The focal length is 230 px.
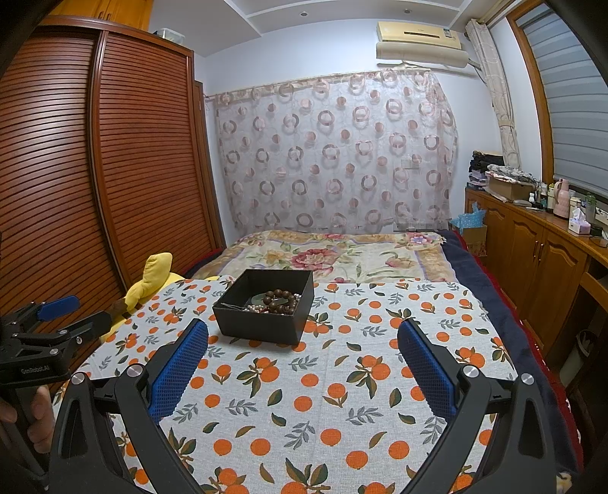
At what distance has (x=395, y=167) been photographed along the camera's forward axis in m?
1.886

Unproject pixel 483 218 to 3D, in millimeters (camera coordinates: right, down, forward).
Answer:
(1466, -311, 1469)

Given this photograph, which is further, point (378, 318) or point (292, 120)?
point (292, 120)

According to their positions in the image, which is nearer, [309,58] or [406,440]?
[406,440]

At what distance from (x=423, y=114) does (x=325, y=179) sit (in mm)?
1136

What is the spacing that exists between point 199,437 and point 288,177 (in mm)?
2167

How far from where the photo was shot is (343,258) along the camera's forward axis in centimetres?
122.9

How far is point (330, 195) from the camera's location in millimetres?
2124

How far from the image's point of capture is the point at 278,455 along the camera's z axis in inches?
6.63

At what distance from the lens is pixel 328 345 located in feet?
1.023

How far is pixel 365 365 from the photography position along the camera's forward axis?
10.54 inches

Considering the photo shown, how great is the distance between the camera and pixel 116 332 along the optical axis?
13.80 inches

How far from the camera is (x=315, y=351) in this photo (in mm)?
304

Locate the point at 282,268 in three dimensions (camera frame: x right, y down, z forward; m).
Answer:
(-0.102, 0.058, 1.186)

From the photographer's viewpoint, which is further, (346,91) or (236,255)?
(346,91)

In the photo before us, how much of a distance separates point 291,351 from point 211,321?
6.55 inches

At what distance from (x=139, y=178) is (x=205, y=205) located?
1.818 ft

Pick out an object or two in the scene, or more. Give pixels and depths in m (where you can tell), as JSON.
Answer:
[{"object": "brown slatted wardrobe", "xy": [76, 190]}, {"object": "dark wooden bead bracelet", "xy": [281, 298]}, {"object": "black open box", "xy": [262, 323], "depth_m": 0.312}, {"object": "orange-print cloth", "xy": [315, 398], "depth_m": 0.232}, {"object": "yellow plush toy", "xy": [148, 285], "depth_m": 0.611}]
